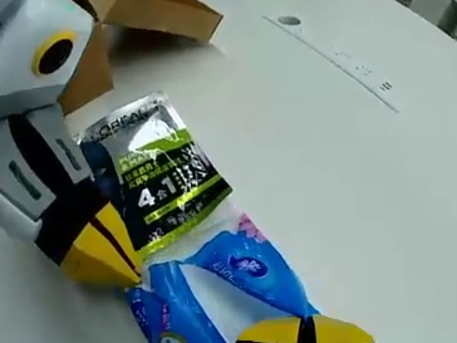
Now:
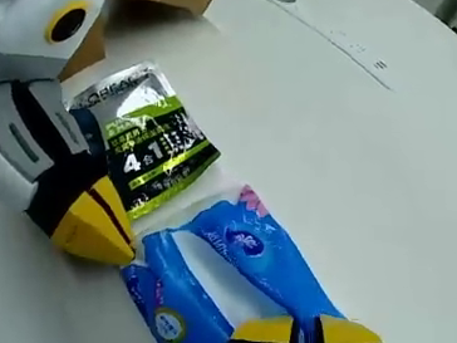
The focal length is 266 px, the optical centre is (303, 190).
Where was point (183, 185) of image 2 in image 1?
[197, 220]
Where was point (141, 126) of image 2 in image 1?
[153, 159]
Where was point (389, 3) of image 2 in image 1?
[392, 18]
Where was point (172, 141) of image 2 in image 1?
[185, 175]
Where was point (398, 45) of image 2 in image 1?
[403, 63]
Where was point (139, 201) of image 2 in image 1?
[156, 235]
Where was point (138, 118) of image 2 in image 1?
[150, 152]
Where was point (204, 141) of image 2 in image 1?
[215, 175]
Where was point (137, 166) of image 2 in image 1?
[151, 201]
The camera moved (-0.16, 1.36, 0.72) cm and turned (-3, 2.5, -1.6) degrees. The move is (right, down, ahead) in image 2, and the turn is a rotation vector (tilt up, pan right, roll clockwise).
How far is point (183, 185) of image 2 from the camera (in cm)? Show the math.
Same point in image 1: (197, 220)
Lens distortion: too large to triangulate
Depth by eye ≈ 17.7 cm
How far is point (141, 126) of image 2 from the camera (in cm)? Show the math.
Same point in image 1: (153, 159)
Lens distortion: too large to triangulate
Depth by eye ≈ 18.7 cm
